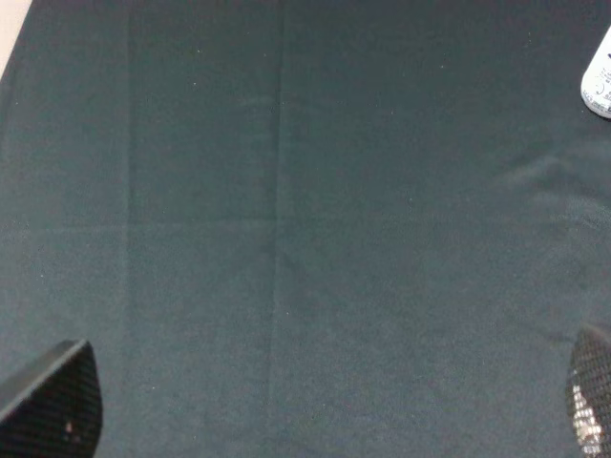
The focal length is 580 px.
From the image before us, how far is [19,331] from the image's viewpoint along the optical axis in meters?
0.367

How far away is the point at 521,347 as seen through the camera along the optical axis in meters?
0.360

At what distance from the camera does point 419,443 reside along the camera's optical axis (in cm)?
33.2

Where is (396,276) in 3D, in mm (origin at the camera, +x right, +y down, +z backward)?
(61, 34, -386)

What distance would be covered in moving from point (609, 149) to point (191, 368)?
340 mm

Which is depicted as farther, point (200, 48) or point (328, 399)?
point (200, 48)

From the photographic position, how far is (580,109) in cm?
46.0

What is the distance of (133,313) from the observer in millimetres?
373

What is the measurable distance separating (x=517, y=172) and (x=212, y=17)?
0.962 ft

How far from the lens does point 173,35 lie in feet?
1.662

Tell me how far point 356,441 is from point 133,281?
0.175 meters

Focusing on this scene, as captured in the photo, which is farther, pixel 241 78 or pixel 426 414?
pixel 241 78

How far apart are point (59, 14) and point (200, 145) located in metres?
0.204

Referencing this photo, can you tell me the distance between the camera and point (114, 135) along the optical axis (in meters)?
0.449

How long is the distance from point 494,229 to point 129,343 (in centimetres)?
25.3

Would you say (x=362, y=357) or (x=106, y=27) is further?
(x=106, y=27)

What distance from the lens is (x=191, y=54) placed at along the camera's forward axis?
0.494m

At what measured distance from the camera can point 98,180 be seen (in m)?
0.427

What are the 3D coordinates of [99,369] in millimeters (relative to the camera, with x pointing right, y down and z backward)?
(-124, 87, -354)

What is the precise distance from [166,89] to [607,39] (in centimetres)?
34.1

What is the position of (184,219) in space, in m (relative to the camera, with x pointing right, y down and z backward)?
(-0.085, -0.004, -0.409)
